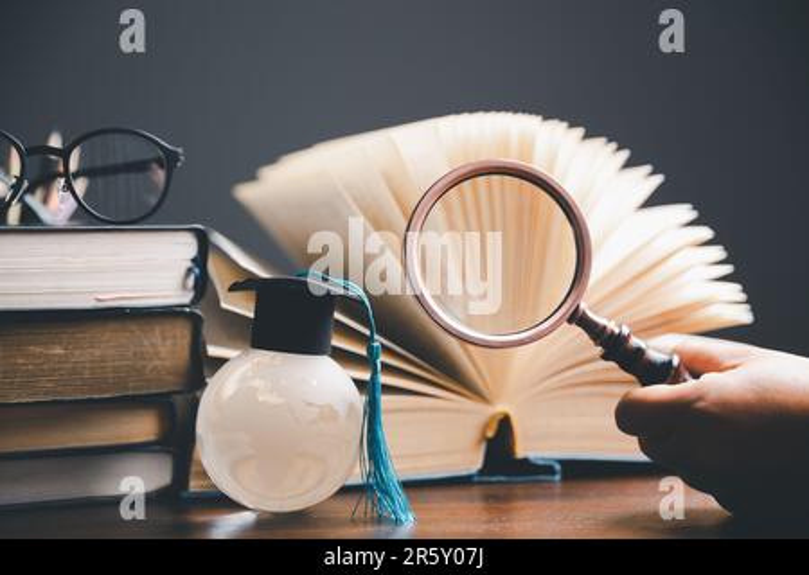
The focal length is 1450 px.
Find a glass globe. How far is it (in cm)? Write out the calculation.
Position in the image: (279, 430)
Endpoints: (200, 450), (362, 408)
Span in pixels = sqrt((362 - 200)^2 + (450 - 408)^2) = 167 px
True span: about 6.4 cm
Depth = focal length * true span / span in pixels = 1450 * 6.4 / 167 = 55.6 cm
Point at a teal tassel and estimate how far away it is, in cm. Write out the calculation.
Position in the image: (373, 426)
Endpoints: (347, 281), (392, 520)
Span in pixels = sqrt((392 - 347)^2 + (520 - 281)^2) = 243 px
True span: about 9.6 cm
Depth = focal length * true span / span in pixels = 1450 * 9.6 / 243 = 57.3 cm
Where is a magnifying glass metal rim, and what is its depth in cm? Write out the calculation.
Position in the image: (542, 185)
Endpoints: (430, 187), (570, 317)
Span in pixels = sqrt((570 - 430)^2 + (317 - 187)^2) = 191 px
True span: about 7.3 cm
Depth = focal length * true span / span in pixels = 1450 * 7.3 / 191 = 55.4 cm
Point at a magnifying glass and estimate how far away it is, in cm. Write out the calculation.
Position in the image: (513, 265)
Endpoints: (423, 196), (685, 380)
Span in pixels = sqrt((685 - 423)^2 + (380 - 196)^2) = 320 px
True span: about 14.0 cm
Depth = focal length * true span / span in pixels = 1450 * 14.0 / 320 = 63.4 cm
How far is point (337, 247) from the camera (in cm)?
63.9
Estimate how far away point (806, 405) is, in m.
0.546
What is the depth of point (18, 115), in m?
0.663
